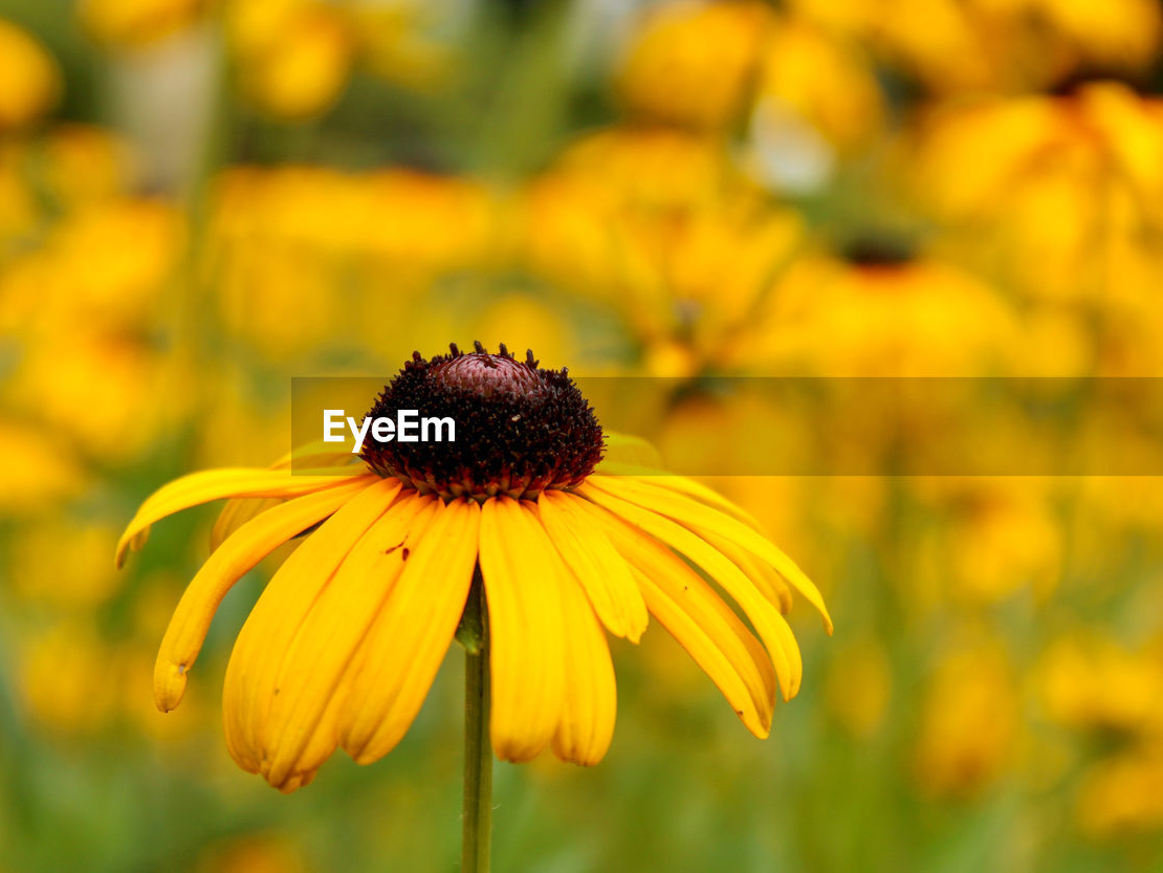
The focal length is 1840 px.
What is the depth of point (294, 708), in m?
0.145
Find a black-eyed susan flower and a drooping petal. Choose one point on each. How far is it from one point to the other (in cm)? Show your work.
Black-eyed susan flower: at (457, 553), depth ≈ 15.5 cm
Drooping petal: at (335, 639), depth ≈ 14.7 cm
Gap across the image ≈ 1.1 cm
Depth gap = 15.5 - 14.7 = 0.8 cm
Total distance = sqrt(gap across the image^2 + depth gap^2) = sqrt(1.1^2 + 0.8^2) = 1.4 cm
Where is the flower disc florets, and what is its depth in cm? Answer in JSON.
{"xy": [490, 427], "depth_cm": 16.7}
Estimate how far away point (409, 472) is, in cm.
16.8
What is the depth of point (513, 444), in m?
0.167
